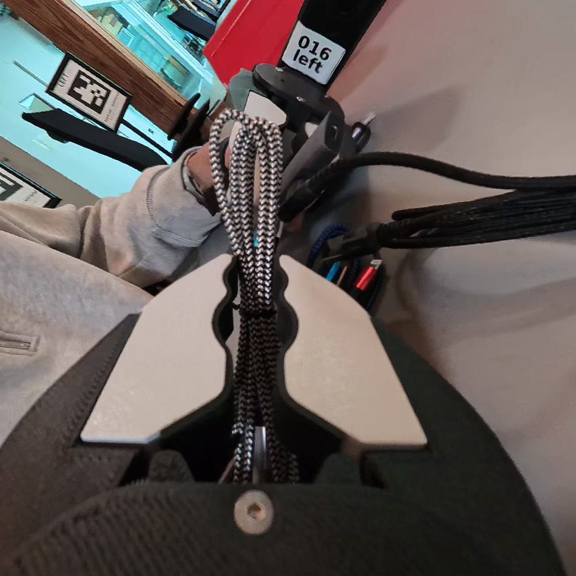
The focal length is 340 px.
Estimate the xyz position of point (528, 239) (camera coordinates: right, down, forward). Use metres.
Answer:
(0.092, -0.019, 0.141)

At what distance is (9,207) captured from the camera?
0.36 metres

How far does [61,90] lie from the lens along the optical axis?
1.36 meters

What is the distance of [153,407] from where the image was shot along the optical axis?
0.07 m

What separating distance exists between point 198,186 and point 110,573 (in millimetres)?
302

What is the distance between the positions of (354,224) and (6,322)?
311 millimetres

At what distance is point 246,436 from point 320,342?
0.06 metres

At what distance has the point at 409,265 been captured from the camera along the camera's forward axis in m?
0.17

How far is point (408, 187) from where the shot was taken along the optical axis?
0.20 metres

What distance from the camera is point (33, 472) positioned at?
5.5 cm

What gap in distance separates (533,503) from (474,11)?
298mm

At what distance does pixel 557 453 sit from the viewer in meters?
0.11

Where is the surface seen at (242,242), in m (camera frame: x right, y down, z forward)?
(-0.019, -0.018, 0.132)

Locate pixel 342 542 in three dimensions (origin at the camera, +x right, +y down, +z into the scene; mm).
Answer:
(7, 35, 50)

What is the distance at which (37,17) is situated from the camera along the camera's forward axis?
1.39 m

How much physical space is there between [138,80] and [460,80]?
1.89 m

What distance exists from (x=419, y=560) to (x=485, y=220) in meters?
0.10

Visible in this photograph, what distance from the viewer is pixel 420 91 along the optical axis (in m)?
0.24
